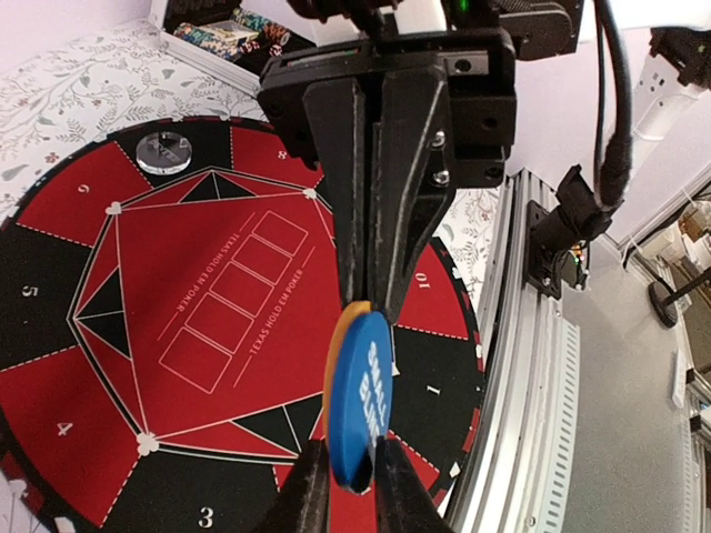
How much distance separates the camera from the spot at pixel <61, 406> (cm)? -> 19.6
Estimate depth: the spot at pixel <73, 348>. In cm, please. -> 22.3
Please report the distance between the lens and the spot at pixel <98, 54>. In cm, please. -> 41.4
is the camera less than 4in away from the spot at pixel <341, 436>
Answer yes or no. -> yes
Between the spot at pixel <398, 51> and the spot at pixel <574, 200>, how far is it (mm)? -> 424
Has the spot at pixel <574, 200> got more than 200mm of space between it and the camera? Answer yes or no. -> yes
